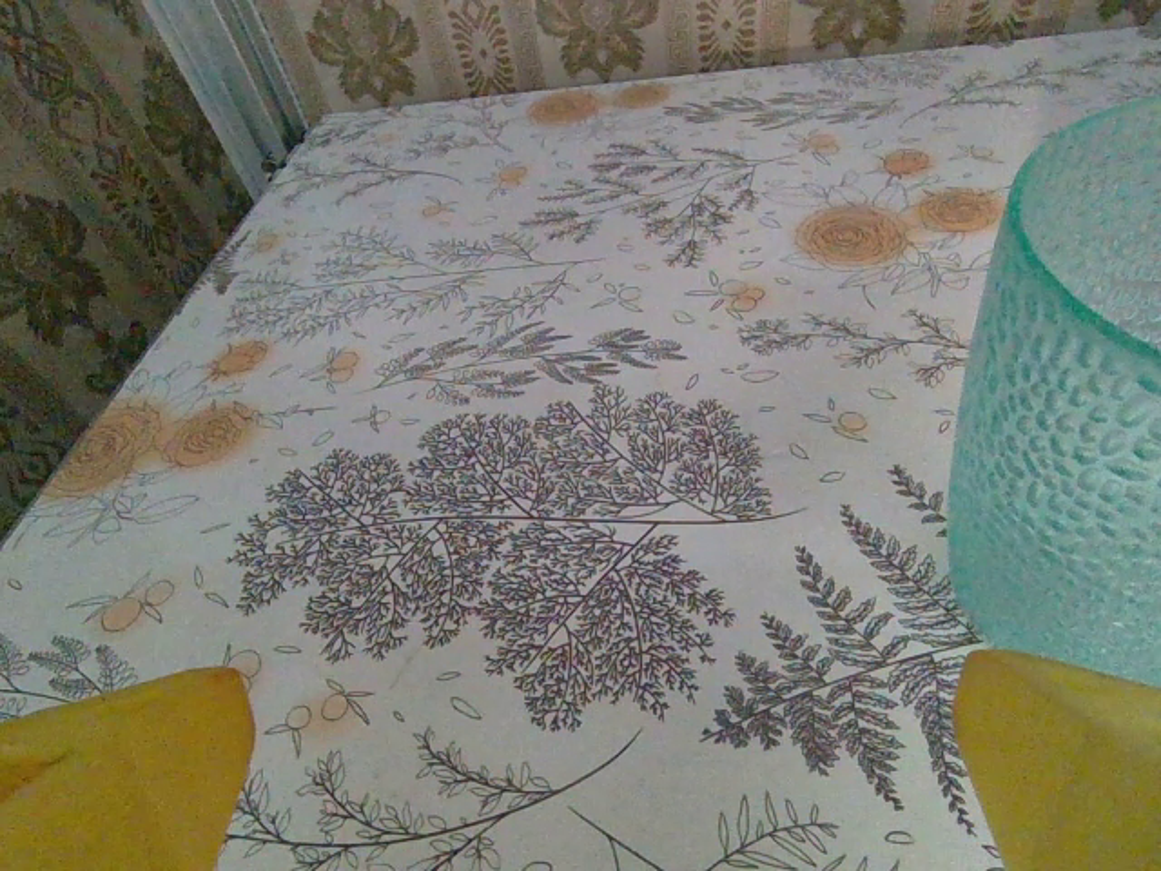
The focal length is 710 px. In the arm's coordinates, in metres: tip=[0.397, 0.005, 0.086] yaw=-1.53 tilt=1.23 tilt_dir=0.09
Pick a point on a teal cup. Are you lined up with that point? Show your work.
Teal cup: pixel (1054, 498)
Spot straight below the gripper: (646, 839)
Gap right in the image ≈ 0.070 m
Gap up in the image ≈ 0.028 m
Image right, in the arm's axes = (cos(yaw), sin(yaw)) = (cos(-1.53), sin(-1.53)) = (0.041, -0.999)
Image up, in the arm's axes = (-sin(yaw), cos(yaw)) = (0.999, 0.041)
Move = gap right × image right + gap up × image up = 0.070 × (0.041, -0.999) + 0.028 × (0.999, 0.041) = (0.031, -0.069) m
Target = tip + move = (0.397, 0.005) + (0.031, -0.069) = (0.428, -0.064) m
Length of the move = √(0.031² + (-0.069)²) = 0.076 m
Lined up (within 0.02 m)? 0.076 ≥ 0.02, so no
